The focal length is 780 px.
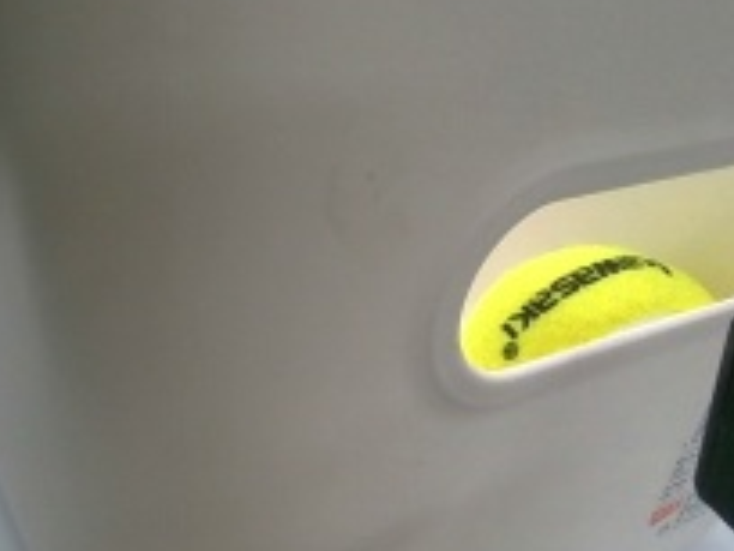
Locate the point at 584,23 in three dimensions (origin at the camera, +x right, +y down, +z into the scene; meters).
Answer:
(0.025, -0.030, 0.101)

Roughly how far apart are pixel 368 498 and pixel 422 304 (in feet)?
0.116

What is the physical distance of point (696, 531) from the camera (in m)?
0.211

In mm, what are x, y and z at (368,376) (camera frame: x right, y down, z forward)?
(0, 14, 109)

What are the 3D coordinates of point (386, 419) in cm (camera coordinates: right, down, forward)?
(0.3, 2.1, 11.6)

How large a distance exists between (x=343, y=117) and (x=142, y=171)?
0.074 ft

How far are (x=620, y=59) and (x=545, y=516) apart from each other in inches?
3.59

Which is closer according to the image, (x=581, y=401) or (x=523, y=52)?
(x=523, y=52)

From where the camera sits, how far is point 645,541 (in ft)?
0.644

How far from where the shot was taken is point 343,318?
0.330 feet

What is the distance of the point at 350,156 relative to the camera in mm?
89

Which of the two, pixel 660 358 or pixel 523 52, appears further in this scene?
pixel 660 358

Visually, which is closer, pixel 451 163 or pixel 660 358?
pixel 451 163

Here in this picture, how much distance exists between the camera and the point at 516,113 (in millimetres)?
102

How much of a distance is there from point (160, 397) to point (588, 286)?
0.130 meters

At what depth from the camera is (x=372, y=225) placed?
3.75 inches

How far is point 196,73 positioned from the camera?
77mm

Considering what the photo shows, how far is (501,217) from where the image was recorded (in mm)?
109

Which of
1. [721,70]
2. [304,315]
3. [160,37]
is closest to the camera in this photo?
[160,37]

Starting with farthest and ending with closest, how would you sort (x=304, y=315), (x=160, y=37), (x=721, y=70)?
1. (x=721, y=70)
2. (x=304, y=315)
3. (x=160, y=37)

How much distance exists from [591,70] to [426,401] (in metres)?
0.050

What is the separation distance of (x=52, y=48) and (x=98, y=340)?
3.5 cm

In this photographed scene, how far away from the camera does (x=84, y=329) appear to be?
0.094 meters
